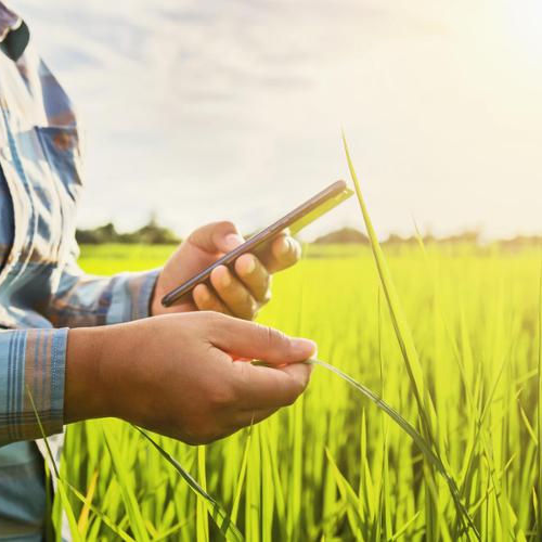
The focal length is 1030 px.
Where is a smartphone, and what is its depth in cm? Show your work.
Location: (270, 233)
Edge pixels: (162, 302), (348, 188)
Apparent span = √((348 - 162)² + (302 - 188)²) = 218 px
True span ≈ 14.5 cm
Distance from the camera = focal length × true span / apparent span = 1030 × 14.5 / 218 = 68.5 cm
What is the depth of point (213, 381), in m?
0.55
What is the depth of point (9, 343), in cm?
58.6
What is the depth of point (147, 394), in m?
0.56
